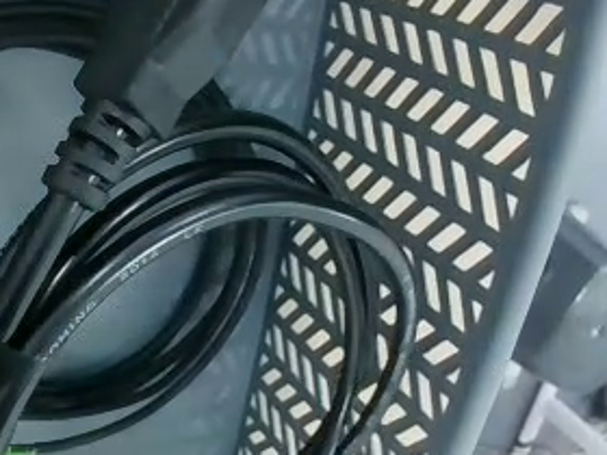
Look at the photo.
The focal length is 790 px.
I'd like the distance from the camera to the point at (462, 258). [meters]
0.243 meters

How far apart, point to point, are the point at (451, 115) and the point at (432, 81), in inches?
0.6 inches

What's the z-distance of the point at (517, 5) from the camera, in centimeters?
21.6 centimeters

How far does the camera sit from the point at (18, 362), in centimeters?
11.5 centimeters

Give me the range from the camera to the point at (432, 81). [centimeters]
25.0 centimeters

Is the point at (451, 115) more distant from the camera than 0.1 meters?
yes

